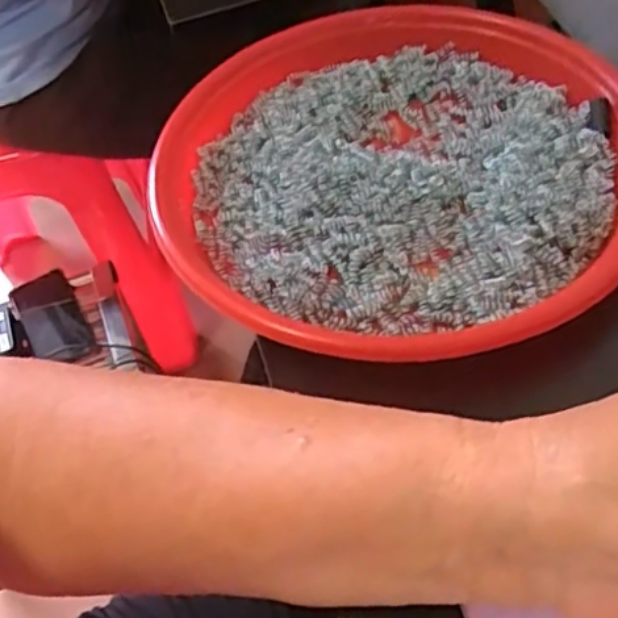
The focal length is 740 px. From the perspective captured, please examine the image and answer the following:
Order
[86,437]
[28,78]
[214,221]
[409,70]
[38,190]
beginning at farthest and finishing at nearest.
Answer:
[38,190], [28,78], [409,70], [214,221], [86,437]

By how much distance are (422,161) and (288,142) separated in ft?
0.23

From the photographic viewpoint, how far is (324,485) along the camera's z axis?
22.9 cm

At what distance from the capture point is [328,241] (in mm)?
351

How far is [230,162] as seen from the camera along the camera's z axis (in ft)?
1.30

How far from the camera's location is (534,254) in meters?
0.34

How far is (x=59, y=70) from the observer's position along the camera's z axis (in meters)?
0.85

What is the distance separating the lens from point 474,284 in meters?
0.33

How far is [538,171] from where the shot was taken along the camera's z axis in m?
0.36

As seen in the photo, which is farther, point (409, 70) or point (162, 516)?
point (409, 70)

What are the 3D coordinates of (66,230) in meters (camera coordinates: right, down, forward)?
(-0.493, -0.159, 1.476)

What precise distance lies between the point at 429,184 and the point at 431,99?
78 millimetres

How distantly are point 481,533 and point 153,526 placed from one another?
0.352 feet

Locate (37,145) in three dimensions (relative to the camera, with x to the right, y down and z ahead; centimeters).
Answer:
(-33.5, -20.2, 88.9)

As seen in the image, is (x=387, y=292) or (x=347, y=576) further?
(x=387, y=292)

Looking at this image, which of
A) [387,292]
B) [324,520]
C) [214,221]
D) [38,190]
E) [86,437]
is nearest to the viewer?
[324,520]

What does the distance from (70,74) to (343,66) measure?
503 mm

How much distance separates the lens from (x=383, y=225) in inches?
14.01

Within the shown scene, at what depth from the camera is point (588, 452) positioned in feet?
0.65

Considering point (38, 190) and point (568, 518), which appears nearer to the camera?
point (568, 518)

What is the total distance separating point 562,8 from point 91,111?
569 mm

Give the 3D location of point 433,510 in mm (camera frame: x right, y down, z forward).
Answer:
(35, 57, 216)

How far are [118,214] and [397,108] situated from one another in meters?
0.72
